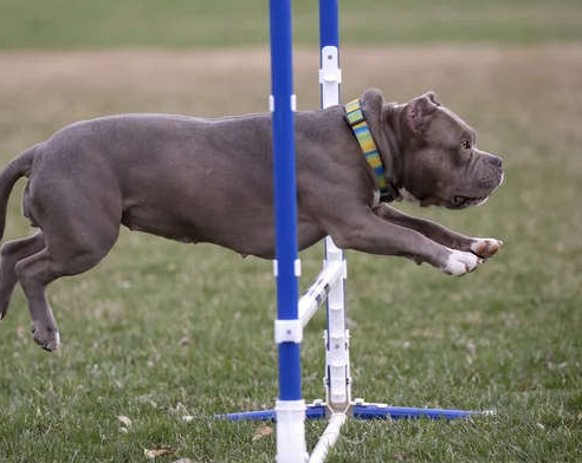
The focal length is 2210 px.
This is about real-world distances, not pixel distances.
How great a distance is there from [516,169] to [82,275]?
873 cm

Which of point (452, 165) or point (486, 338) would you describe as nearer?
point (452, 165)

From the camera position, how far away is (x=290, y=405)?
8764mm

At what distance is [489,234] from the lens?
1969 cm

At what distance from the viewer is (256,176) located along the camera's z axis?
958 centimetres

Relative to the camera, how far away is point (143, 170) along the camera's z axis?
9492 millimetres

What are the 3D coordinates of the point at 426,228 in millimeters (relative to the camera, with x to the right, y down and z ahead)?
(631, -14, 10320)

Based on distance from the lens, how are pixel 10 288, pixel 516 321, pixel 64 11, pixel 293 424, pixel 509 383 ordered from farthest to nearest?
1. pixel 64 11
2. pixel 516 321
3. pixel 509 383
4. pixel 10 288
5. pixel 293 424

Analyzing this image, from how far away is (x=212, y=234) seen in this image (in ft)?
32.0

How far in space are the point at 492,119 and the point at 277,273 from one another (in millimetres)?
25144

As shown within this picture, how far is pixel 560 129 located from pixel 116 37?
33.6 meters

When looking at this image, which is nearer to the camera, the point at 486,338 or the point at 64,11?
the point at 486,338

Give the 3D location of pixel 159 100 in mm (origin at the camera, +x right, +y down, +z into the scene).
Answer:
(-2349, -2328, 39367)

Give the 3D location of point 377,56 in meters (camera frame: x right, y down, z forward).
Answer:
(2.01, -4.06, 51.09)

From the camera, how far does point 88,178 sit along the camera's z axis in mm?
9466

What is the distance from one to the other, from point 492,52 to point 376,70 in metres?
7.39

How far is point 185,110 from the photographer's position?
36.9 metres

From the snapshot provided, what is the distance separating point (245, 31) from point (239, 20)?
5876mm

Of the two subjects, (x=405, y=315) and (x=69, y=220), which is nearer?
(x=69, y=220)

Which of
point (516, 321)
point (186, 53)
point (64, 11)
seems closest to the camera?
point (516, 321)

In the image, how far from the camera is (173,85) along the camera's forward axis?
44.1 metres

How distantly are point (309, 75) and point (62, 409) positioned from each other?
110ft

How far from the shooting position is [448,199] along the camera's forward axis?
10008 millimetres
